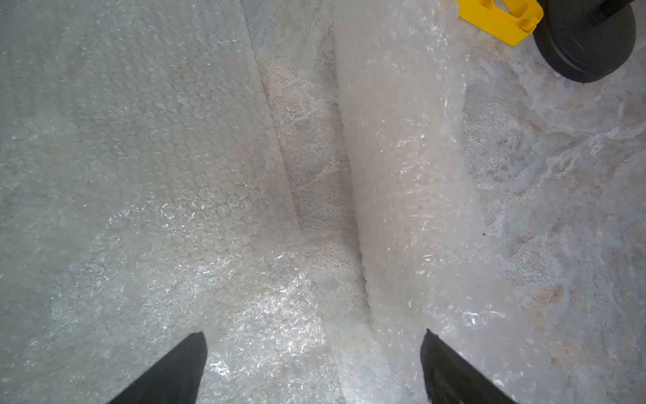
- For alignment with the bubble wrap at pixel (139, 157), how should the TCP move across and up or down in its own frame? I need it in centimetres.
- 13.9 centimeters to the left, then 4.0 centimeters up
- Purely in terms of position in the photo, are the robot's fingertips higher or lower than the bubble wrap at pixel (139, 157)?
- lower
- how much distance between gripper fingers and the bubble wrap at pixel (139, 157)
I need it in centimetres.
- around 18.3 centimeters
